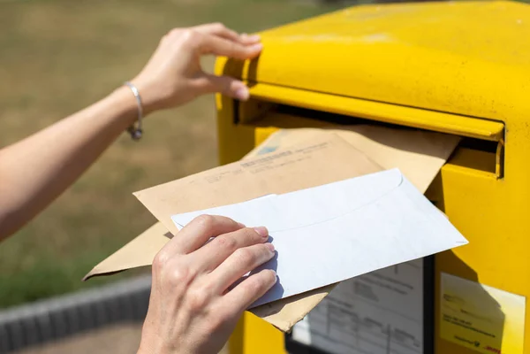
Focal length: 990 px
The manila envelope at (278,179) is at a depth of 73.5 cm.
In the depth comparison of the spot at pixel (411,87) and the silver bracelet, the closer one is the spot at pixel (411,87).
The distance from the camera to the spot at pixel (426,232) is 69.1 cm.
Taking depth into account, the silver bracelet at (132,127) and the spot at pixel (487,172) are 35.1 cm apart.
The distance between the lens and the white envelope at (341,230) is 69.3 cm.
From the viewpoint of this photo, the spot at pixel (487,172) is 71.7 cm away.
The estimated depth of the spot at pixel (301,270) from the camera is 66.4 cm.
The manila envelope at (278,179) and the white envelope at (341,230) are 7.0 cm apart.
